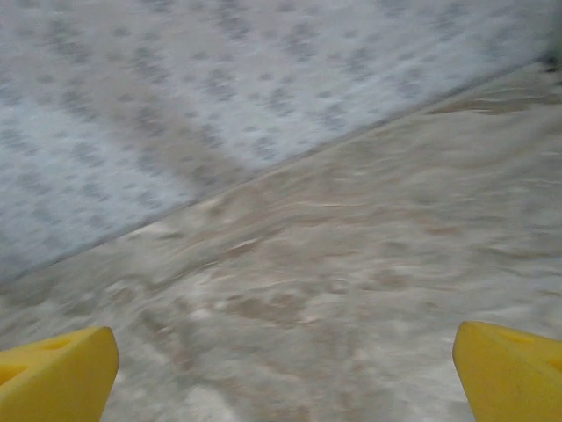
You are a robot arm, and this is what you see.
1. What's the depth to the spot at (x=478, y=163)? Tell me briefly.
41.6 cm, roughly.
2. Need depth of the spot at (x=266, y=280) from the camera. Tell me briefly.
The depth is 46.2 cm.
3. Estimate, in the real 3D scene, the distance from the spot at (x=266, y=280) to the spot at (x=450, y=148). Tell me briefly.
Looks like 29.8 cm.
